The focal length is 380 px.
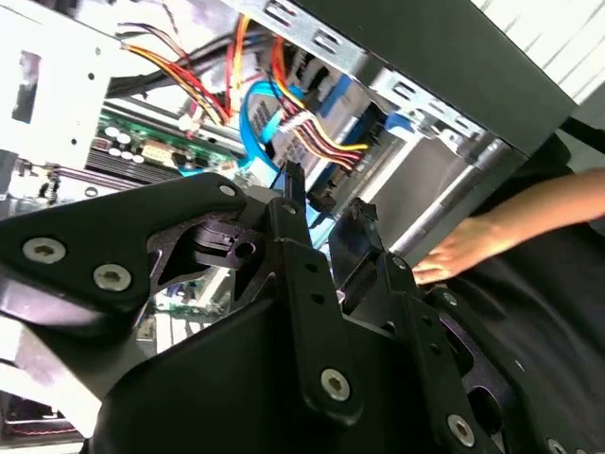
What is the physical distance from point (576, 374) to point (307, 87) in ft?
2.062

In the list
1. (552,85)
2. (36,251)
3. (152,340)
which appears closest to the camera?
(36,251)

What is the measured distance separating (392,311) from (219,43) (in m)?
0.211

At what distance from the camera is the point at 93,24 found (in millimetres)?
215

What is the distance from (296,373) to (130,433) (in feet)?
0.086

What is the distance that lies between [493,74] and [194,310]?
44.4cm

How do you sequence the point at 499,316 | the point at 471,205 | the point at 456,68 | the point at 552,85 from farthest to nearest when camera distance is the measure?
the point at 499,316 → the point at 471,205 → the point at 552,85 → the point at 456,68

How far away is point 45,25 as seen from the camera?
126mm

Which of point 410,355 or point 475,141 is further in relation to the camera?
point 475,141

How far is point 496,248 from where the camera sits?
554 mm

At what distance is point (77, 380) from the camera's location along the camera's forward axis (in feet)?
0.197

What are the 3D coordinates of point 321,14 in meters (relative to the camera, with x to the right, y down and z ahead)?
(0.008, -0.079, 0.139)

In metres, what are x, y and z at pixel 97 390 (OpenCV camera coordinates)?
(-0.033, 0.027, 0.060)

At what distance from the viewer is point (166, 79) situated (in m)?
0.250

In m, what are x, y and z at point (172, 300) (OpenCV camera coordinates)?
(-0.164, 0.096, 0.476)

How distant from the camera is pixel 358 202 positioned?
0.502ft

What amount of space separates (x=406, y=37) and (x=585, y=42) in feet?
1.225

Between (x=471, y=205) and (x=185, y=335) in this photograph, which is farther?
(x=185, y=335)

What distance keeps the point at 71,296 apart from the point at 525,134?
232mm

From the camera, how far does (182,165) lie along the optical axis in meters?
0.326

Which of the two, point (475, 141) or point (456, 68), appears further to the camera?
point (475, 141)

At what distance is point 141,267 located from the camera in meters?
0.071

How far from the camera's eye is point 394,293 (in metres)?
0.102
